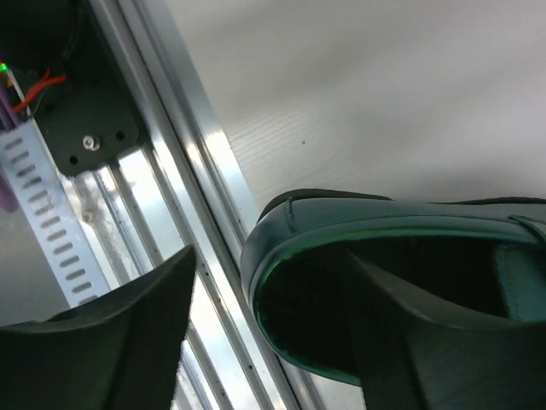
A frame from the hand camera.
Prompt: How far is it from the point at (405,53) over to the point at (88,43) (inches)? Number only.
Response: 8.3

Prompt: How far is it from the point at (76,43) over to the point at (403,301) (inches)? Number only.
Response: 9.8

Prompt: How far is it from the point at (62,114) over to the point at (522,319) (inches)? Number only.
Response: 11.3

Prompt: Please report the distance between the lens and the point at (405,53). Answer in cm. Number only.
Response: 20.8

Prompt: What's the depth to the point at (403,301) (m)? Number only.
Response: 0.084

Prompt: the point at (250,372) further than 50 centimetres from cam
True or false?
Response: False.

